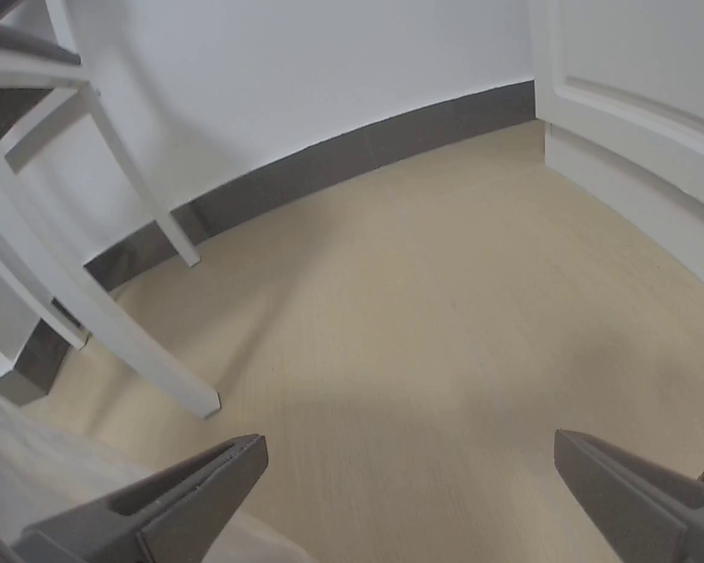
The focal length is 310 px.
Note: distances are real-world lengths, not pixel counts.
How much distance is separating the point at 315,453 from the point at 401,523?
0.320ft

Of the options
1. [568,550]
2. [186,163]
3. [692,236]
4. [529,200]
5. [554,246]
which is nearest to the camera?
[568,550]

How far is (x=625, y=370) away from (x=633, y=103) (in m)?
0.274

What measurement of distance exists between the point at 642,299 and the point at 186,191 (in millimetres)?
769

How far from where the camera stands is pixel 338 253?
467 millimetres

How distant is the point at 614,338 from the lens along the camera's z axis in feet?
0.727

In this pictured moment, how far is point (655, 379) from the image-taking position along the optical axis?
0.180m

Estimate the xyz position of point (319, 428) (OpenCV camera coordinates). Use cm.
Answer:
(-3.3, 13.6, 27.8)

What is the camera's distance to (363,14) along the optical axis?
0.456m

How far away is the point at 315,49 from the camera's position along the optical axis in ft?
1.604

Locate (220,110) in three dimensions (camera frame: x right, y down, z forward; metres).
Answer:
(-0.255, -0.316, 0.536)

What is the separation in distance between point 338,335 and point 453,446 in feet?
0.570

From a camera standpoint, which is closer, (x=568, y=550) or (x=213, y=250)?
(x=568, y=550)

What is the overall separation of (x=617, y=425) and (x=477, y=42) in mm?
671

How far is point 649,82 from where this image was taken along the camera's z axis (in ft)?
0.602

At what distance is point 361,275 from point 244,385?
7.75 inches

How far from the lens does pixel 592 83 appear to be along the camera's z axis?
0.261 metres

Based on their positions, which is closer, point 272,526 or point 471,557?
point 471,557

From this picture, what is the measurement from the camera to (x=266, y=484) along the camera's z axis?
25.4 cm

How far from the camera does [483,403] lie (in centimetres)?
23.6

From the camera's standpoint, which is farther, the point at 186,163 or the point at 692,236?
the point at 186,163

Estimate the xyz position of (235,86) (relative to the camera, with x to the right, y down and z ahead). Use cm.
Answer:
(-22.4, -35.1, 51.3)

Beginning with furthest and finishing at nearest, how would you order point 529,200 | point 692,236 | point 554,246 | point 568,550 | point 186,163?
point 186,163
point 529,200
point 554,246
point 692,236
point 568,550
